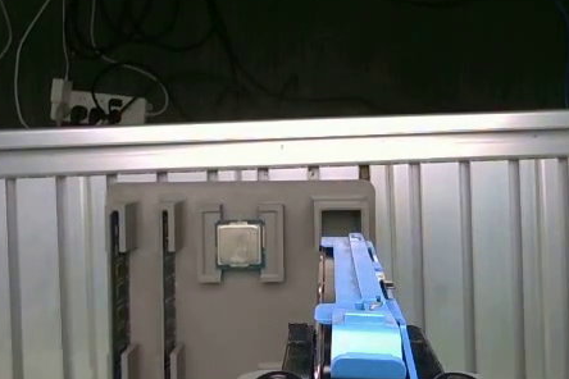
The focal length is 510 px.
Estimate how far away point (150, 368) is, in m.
0.381
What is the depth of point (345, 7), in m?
1.222
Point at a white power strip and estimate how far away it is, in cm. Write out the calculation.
Position in the image: (74, 106)
Endpoints: (50, 101), (146, 108)
Size in the image = √((146 - 50)² + (108 - 101)²) = 96 px
Actual size ≈ 22.7 cm
Distance = focal length · actual size / size in the image = 510 · 22.7 / 96 = 120.6 cm
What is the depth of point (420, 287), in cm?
39.7
